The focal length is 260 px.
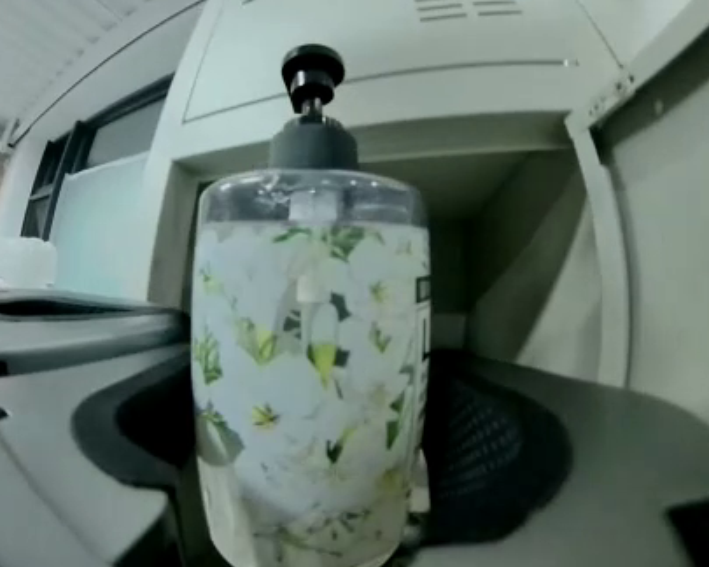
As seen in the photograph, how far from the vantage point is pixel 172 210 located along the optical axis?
15.0cm

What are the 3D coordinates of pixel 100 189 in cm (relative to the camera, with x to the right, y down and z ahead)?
(-171.4, -54.1, 122.2)

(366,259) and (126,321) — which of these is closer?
(366,259)

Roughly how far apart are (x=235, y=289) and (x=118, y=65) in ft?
7.344

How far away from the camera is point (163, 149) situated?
14.6 cm

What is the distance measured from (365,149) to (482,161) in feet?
0.435

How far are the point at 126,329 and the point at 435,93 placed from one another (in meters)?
0.172

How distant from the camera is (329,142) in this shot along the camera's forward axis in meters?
0.069

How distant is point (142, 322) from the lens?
8.7 centimetres

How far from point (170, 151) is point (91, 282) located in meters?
1.786

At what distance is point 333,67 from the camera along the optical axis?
0.244 feet

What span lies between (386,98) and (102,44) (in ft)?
7.956

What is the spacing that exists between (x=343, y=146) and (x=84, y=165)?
2935 millimetres

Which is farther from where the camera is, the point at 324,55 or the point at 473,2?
the point at 473,2

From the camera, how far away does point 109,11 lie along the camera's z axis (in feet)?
2.117

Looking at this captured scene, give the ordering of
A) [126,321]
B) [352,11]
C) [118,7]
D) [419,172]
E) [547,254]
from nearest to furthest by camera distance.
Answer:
[126,321], [352,11], [547,254], [419,172], [118,7]

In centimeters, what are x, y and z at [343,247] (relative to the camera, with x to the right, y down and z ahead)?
(-0.2, -0.7, 5.2)

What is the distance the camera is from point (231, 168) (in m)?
0.153

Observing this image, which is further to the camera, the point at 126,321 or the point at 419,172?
the point at 419,172

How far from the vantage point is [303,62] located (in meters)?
0.070

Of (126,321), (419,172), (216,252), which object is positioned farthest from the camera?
(419,172)

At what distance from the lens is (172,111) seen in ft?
0.479

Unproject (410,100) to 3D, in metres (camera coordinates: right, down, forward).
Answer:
(0.031, -0.089, 0.112)
